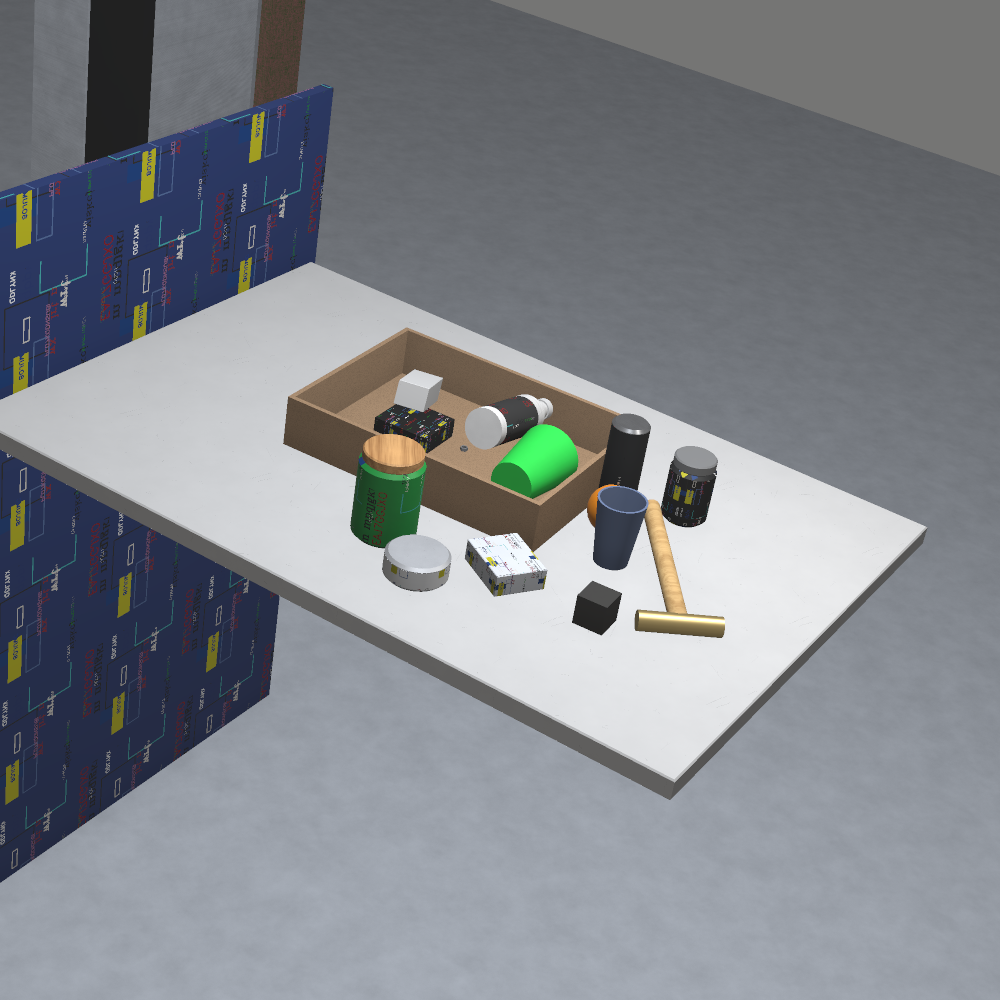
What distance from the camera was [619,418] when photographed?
2.600m

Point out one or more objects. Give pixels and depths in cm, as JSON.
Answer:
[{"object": "jar", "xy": [689, 486], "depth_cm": 260.5}, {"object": "cup", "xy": [537, 462], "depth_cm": 258.2}]

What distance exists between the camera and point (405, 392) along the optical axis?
271.8 centimetres

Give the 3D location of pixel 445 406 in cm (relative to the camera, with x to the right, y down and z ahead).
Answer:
(-8.0, -13.7, 283.1)

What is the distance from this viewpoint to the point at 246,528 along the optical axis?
8.144 feet

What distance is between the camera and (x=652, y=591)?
8.190ft

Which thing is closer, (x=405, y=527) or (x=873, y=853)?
(x=405, y=527)

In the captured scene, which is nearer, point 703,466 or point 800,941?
point 703,466

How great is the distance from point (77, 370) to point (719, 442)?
94.1cm

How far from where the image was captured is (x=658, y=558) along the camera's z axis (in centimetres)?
252.8

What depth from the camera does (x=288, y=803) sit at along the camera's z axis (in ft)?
11.196

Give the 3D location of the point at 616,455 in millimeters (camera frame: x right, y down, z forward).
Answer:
(157, -60, 2599)

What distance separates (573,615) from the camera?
2403 mm

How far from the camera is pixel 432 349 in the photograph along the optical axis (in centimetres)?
285.4

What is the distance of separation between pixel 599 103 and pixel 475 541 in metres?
4.556

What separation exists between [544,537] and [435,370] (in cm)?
42.7

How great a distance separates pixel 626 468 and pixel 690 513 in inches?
4.32
